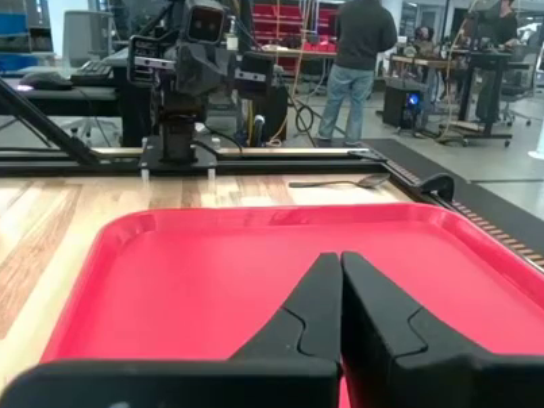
**Question:** is the camera less than 8000 millimetres away from pixel (394, 2)
Write 1 for yes and 0 for no.
**Answer:** 1

**Question:** What's the additional depth of pixel (65, 174) compared with pixel (185, 80)?
**Answer:** Around 175 millimetres

**Question:** Depth estimate for pixel (188, 68), please.
**Answer:** Around 526 millimetres

**Question:** How far is pixel (316, 150) from me, looking through this camera?
**Answer:** Around 851 millimetres

**Question:** i need the depth for pixel (80, 27)
**Answer:** Around 3153 millimetres

**Question:** How much distance lies between pixel (188, 68) and pixel (394, 2), point to point?
**Answer:** Around 5103 millimetres

